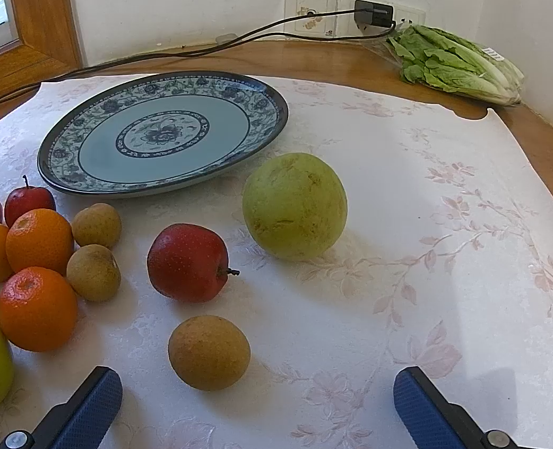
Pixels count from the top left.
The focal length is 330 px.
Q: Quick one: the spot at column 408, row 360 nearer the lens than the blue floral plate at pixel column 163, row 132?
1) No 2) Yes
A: 2
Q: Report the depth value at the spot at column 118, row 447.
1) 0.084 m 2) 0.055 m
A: 1
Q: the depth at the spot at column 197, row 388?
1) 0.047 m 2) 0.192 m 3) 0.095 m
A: 3
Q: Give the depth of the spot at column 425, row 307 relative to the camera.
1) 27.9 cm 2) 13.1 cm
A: 2
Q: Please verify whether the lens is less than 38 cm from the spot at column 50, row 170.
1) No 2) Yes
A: 2
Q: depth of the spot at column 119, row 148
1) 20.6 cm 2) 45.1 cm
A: 1
